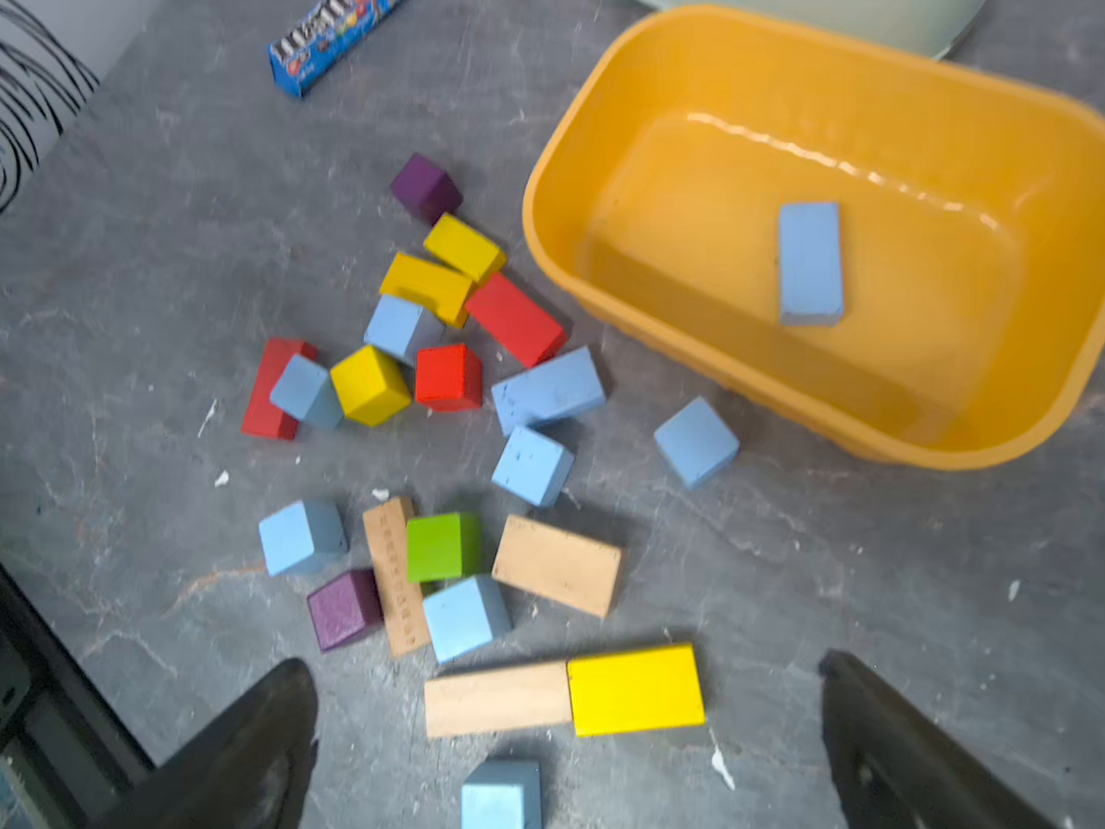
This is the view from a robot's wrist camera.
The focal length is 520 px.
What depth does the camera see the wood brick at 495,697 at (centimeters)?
25.6 centimeters.
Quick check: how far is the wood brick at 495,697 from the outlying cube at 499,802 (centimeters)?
3.9 centimeters.
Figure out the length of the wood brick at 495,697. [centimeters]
7.4 centimeters.
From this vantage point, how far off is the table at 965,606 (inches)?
9.3 inches.
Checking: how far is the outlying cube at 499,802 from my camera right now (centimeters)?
23.0 centimeters.
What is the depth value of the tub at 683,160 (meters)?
0.320 meters.
